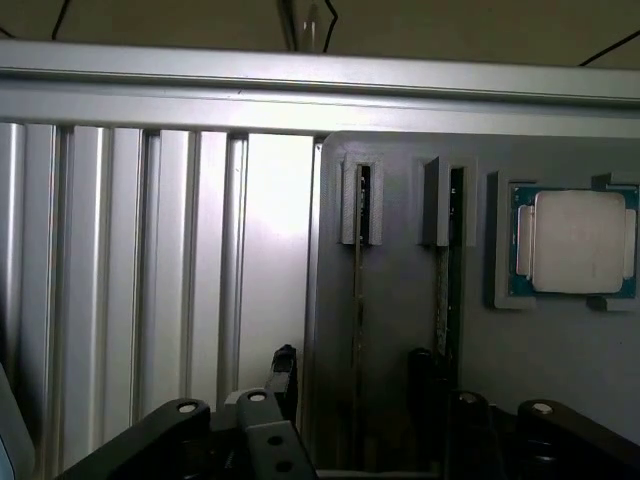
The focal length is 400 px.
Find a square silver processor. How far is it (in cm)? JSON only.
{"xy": [576, 234], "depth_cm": 15.8}
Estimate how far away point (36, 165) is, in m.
0.177
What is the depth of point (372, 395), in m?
0.171
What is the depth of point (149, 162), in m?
0.180
